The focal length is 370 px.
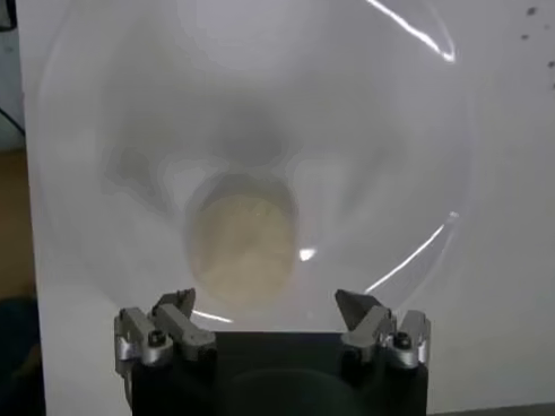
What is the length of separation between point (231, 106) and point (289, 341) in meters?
0.190

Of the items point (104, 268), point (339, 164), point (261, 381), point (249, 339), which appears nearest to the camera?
point (261, 381)

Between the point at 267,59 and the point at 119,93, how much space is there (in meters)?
0.115

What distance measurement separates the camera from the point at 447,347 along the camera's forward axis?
0.335m

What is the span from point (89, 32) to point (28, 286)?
39.49 inches

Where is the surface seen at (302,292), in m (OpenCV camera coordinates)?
(0.020, 0.069, 0.306)

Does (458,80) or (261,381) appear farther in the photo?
(458,80)

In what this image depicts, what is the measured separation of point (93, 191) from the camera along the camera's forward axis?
0.265 meters

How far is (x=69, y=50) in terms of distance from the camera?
0.245 meters

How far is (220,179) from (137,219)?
72mm

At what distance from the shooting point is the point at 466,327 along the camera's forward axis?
13.22 inches

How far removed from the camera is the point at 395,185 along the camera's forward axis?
12.23 inches

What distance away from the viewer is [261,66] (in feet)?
0.940

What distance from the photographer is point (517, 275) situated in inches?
13.38

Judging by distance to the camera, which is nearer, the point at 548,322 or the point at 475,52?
the point at 475,52

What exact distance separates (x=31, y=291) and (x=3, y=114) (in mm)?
531

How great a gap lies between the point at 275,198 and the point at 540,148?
0.774 ft

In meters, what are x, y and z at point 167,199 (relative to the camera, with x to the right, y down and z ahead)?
(-0.086, -0.007, 0.283)

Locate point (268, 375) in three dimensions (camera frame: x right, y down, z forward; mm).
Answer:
(-4, 63, 138)

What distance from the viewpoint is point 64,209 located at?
0.259m

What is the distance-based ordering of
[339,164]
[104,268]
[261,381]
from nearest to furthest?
[261,381], [104,268], [339,164]

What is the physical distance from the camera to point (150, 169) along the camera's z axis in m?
0.278

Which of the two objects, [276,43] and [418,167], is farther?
[418,167]
